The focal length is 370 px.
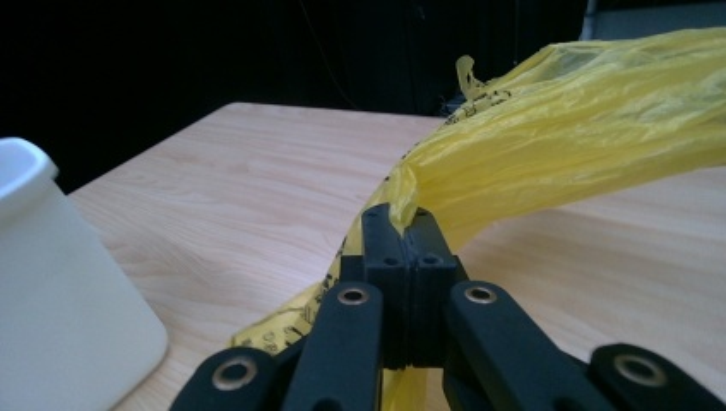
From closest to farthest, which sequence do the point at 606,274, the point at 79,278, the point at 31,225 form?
1. the point at 31,225
2. the point at 79,278
3. the point at 606,274

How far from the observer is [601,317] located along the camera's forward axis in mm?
232

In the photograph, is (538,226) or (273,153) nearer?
(538,226)

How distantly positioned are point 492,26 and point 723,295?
6.584 ft

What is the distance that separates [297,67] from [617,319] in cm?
157.5

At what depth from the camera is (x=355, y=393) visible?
48mm

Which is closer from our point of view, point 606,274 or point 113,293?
point 113,293

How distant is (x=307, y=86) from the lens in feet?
5.375

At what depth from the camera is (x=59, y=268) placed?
19.0 cm

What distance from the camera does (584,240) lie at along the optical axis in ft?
0.928

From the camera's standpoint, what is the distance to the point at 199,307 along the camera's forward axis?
30.8 centimetres

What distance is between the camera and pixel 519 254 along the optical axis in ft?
0.938

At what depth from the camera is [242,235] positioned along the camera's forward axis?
374 mm

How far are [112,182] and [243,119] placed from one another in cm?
22.1

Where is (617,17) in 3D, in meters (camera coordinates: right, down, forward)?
(1.072, -0.788, 1.553)

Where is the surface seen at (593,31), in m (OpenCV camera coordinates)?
(0.980, -0.737, 1.567)

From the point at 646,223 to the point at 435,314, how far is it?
0.946 ft
